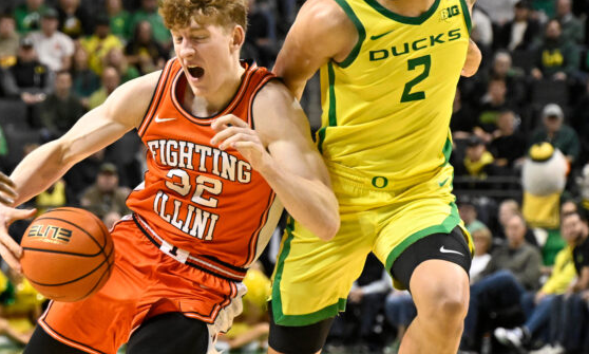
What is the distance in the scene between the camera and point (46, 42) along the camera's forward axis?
17.0 m

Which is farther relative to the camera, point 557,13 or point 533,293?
point 557,13

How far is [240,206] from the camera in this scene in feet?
16.0

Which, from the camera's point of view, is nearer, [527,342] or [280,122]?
[280,122]

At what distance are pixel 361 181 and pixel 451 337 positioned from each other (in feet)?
2.28

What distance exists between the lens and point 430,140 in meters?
5.24

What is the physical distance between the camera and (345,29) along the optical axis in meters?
5.12

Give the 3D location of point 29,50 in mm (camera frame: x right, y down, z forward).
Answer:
(-3175, -1518, 16571)

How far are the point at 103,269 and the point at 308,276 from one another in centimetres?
85

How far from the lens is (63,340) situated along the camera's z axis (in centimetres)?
463

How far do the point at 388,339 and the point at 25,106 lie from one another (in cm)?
496

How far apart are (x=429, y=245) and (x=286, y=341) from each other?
0.64 metres

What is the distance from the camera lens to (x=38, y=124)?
52.7 ft

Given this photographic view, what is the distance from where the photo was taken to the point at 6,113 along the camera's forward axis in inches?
629

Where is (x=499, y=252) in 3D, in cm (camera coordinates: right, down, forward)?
(215, 79, 1480)

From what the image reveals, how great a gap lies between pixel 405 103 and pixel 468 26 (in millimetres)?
444

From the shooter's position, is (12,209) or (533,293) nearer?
(12,209)

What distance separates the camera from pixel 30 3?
1722 centimetres

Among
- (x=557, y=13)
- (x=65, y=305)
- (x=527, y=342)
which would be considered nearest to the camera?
(x=65, y=305)

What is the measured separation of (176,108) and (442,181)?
1095 millimetres

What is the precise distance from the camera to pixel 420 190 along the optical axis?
5212 mm

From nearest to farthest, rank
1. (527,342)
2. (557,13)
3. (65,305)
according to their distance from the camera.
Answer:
(65,305), (527,342), (557,13)

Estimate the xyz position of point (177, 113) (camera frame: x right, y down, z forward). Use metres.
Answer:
(-0.41, -0.22, 4.86)
